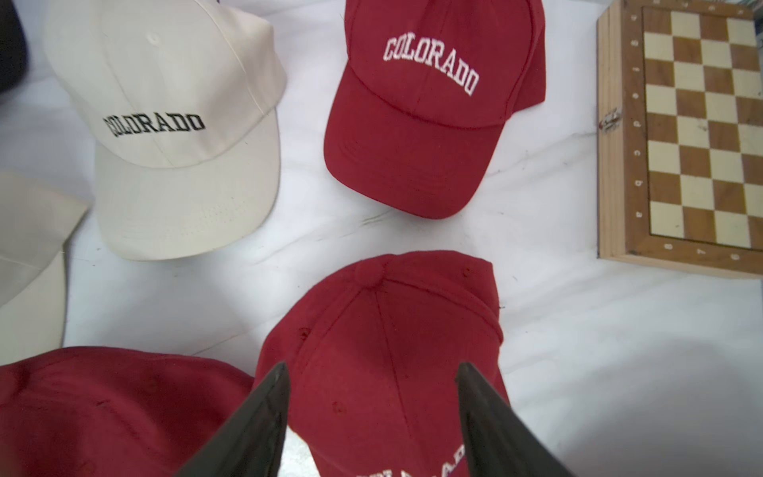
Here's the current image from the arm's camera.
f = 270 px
Q1. Determine how far the end effector tips are from the maroon cap at pixel x=384, y=330.
A1. Approximately 4.3 cm

